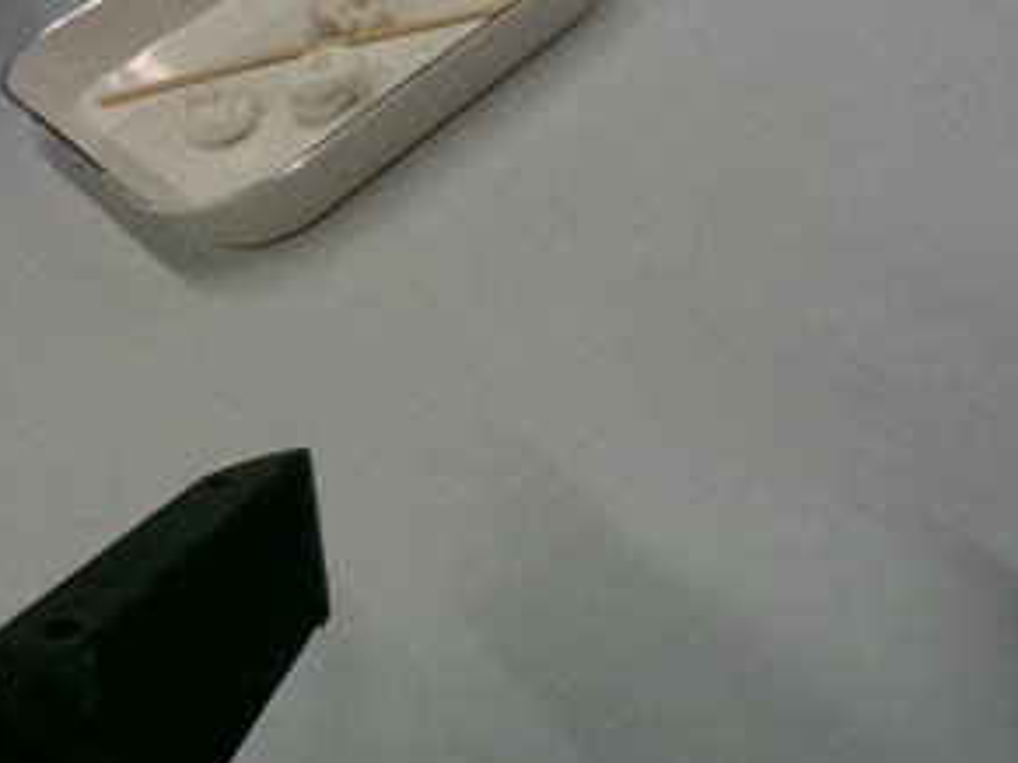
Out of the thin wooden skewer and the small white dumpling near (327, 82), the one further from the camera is the thin wooden skewer.
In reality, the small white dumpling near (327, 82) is 2.2 centimetres wide.
